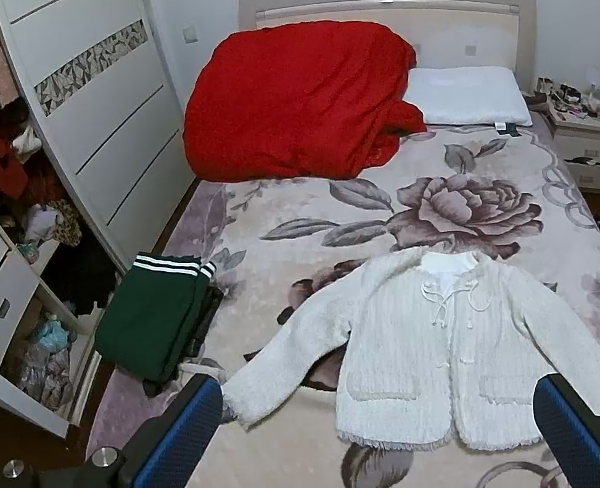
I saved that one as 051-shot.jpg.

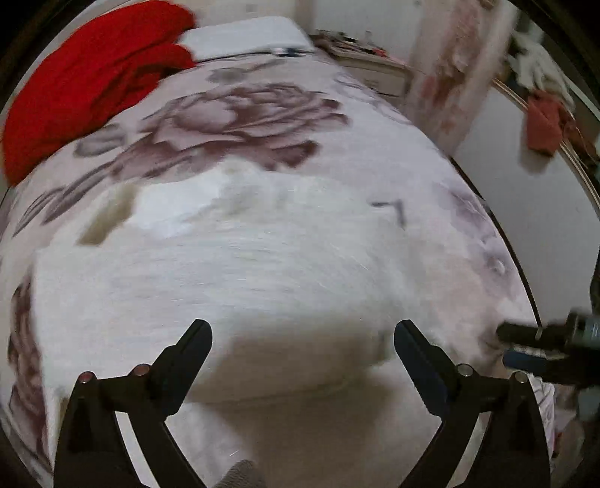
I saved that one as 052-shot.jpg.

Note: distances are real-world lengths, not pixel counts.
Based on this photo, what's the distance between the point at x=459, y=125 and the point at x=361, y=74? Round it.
2 ft

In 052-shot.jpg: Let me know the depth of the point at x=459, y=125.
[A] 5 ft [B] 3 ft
[B]

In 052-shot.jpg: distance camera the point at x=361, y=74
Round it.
3 ft

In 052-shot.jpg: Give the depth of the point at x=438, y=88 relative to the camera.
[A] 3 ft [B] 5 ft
[A]

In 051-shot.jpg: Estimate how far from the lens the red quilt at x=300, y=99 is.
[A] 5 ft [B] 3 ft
[A]

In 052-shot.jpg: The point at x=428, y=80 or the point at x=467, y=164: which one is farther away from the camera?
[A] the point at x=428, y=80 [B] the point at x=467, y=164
[B]

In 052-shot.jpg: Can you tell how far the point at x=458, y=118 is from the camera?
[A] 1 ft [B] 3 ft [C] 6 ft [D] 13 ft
[B]

